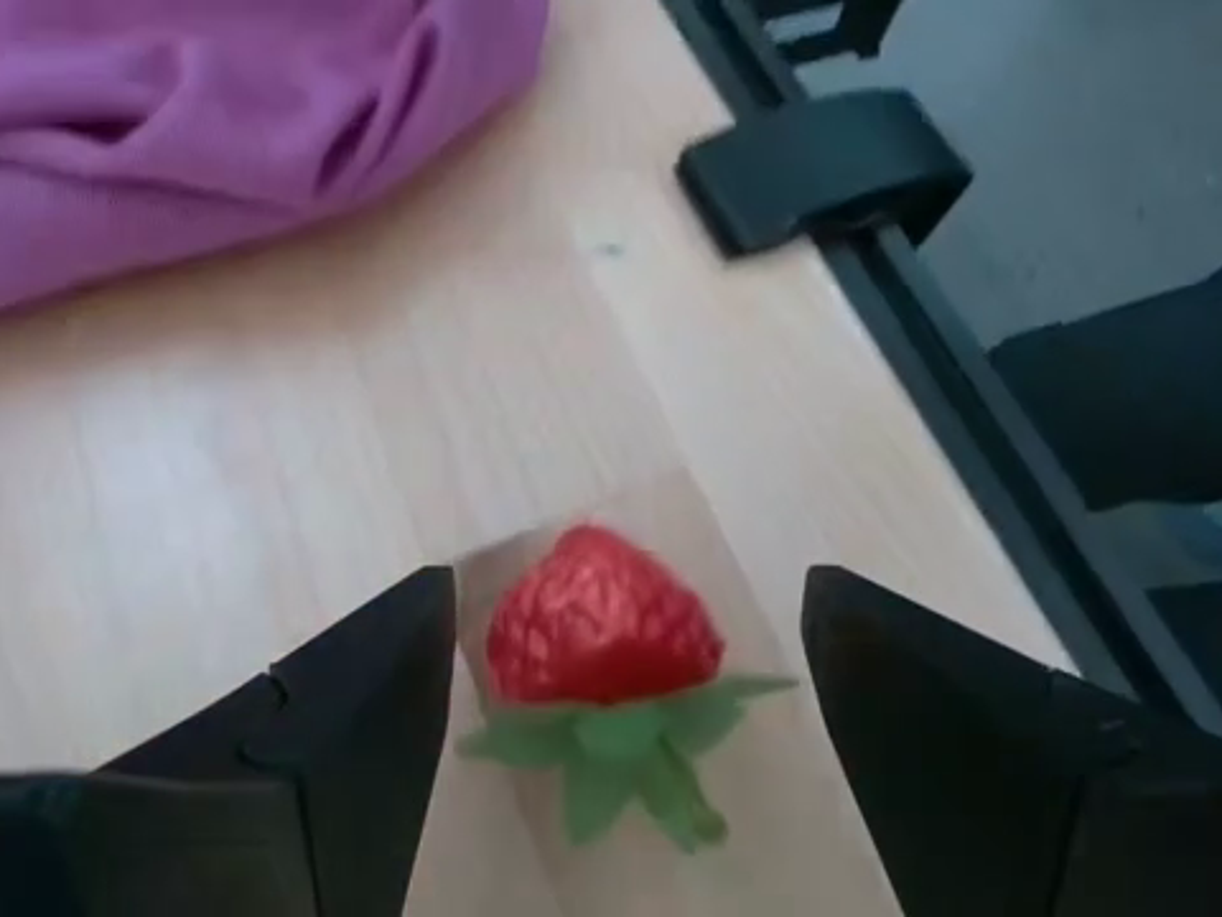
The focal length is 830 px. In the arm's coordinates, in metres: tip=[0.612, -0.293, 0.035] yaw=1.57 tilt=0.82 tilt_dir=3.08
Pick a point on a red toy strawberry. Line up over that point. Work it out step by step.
Red toy strawberry: at (614, 696)
Spot straight below the gripper: (637, 609)
Offset right in the picture ≈ -0.002 m
Offset up in the picture ≈ -0.011 m
Picture right, in the arm's axes = (cos(yaw), sin(yaw)) = (cos(1.57), sin(1.57)) = (0.001, 1.000)
Picture up, in the arm's axes = (-sin(yaw), cos(yaw)) = (-1.000, 0.001)
Move = offset right · picture right + offset up · picture up = -0.002 · (0.001, 1.000) + (-0.011) · (-1.000, 0.001) = (0.011, -0.002) m
Target = tip + move = (0.612, -0.293) + (0.011, -0.002) = (0.623, -0.295) m
Length of the move = √(0.011² + (-0.002)²) = 0.011 m
Lined up to begin with (within 0.02 m)? 0.011 < 0.02, so yes
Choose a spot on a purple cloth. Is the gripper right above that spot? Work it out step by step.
Purple cloth: at (8, 149)
Spot straight below the gripper: (637, 609)
Offset right in the picture ≈ -0.101 m
Offset up in the picture ≈ 0.075 m
Picture right, in the arm's axes = (cos(yaw), sin(yaw)) = (cos(1.57), sin(1.57)) = (0.001, 1.000)
Picture up, in the arm's axes = (-sin(yaw), cos(yaw)) = (-1.000, 0.001)
Move = offset right · picture right + offset up · picture up = -0.101 · (0.001, 1.000) + 0.075 · (-1.000, 0.001) = (-0.075, -0.101) m
Target = tip + move = (0.612, -0.293) + (-0.075, -0.101) = (0.537, -0.394) m
Length of the move = √((-0.075)² + (-0.101)²) = 0.126 m
Lined up (within 0.02 m)? 0.126 ≥ 0.02, so no
